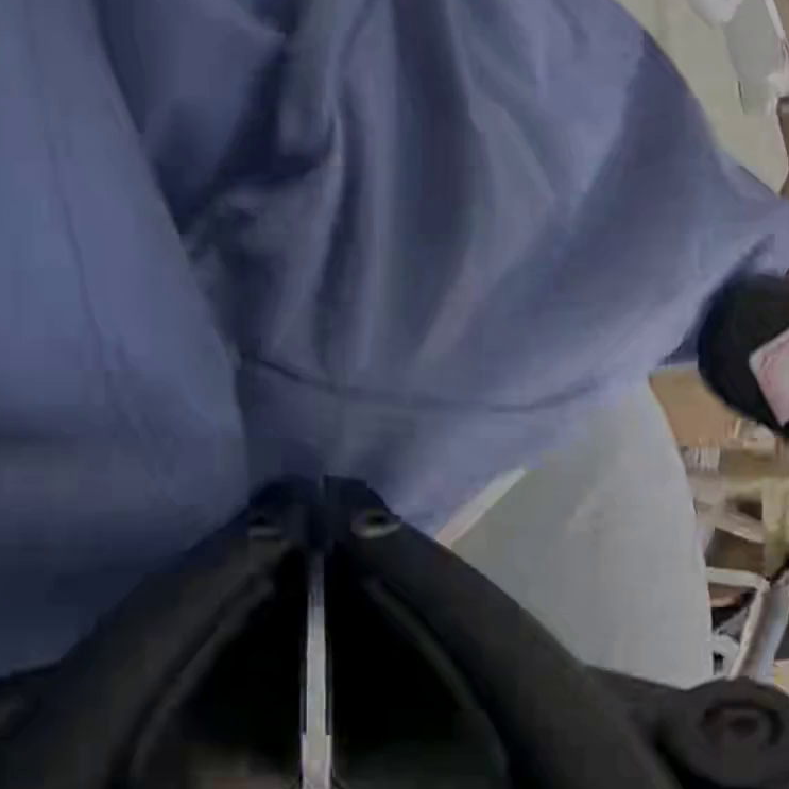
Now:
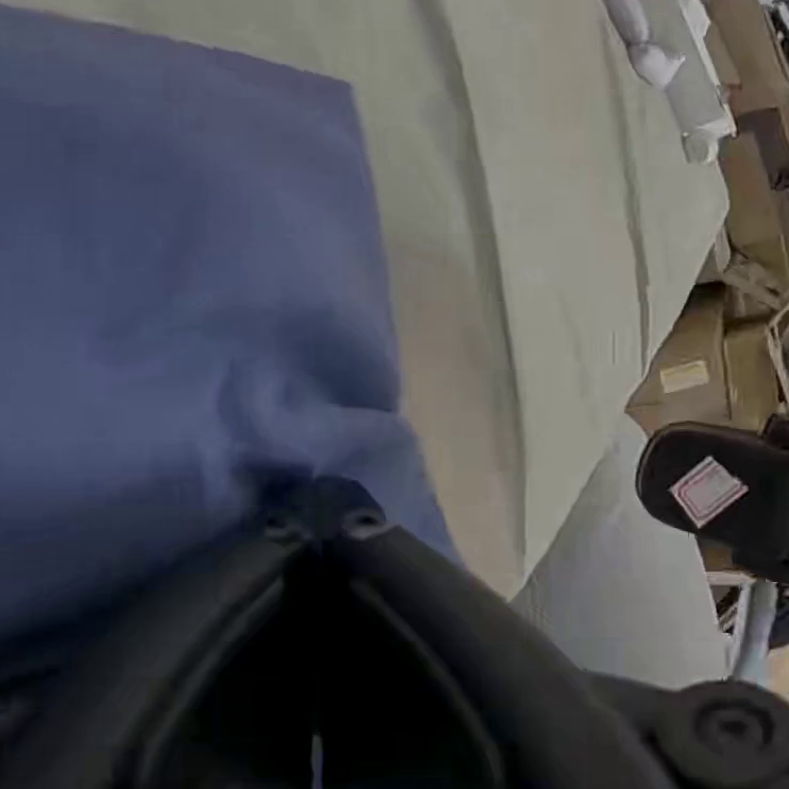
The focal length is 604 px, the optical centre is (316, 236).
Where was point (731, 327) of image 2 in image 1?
hidden
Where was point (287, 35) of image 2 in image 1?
out of view
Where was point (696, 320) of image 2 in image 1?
hidden
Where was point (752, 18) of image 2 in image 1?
out of view
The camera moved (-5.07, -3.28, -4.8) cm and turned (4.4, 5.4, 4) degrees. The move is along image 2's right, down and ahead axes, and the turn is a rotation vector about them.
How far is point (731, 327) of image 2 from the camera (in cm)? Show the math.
In image 1: hidden, so can't triangulate
Depth by eye ≈ 101.1 cm
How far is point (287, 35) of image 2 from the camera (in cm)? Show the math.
In image 1: out of view, so can't triangulate
Depth by eye ≈ 17.0 cm
